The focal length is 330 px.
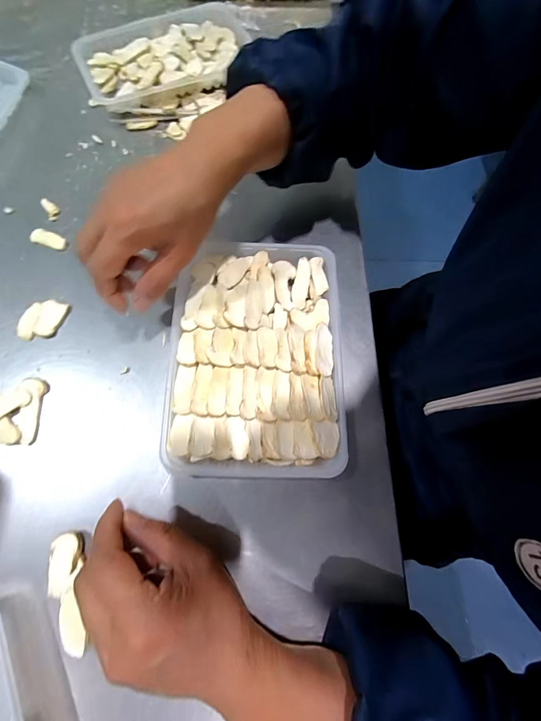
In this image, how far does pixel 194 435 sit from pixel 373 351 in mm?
202

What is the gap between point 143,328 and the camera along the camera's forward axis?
0.334 metres

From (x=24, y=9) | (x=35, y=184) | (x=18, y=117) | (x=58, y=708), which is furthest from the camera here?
(x=24, y=9)

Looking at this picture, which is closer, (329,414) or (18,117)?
(329,414)

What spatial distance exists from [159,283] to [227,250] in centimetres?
10.3

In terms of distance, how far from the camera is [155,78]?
0.432 meters

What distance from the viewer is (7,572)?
0.254 meters

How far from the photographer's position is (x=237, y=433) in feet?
0.919

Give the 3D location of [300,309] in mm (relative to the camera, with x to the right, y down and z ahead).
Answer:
(30, -50, 337)

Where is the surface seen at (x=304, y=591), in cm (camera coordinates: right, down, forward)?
(2.7, 19.1, 26.6)

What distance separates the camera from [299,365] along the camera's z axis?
11.86 inches

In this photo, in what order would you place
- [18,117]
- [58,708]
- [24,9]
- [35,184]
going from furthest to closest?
[24,9] > [18,117] > [35,184] > [58,708]

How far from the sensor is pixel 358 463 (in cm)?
31.0

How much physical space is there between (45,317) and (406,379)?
37.5cm

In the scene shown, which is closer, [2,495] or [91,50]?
[2,495]

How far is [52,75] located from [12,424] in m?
0.501

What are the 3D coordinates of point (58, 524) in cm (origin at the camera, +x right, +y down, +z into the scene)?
(-17.9, 14.0, 26.7)

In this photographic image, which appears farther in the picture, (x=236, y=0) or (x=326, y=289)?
(x=236, y=0)

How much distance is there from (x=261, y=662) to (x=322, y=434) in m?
0.156

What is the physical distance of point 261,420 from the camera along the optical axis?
0.925 feet

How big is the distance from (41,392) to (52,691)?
23.7 centimetres

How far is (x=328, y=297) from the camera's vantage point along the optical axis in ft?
1.124

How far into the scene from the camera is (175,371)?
0.299 m
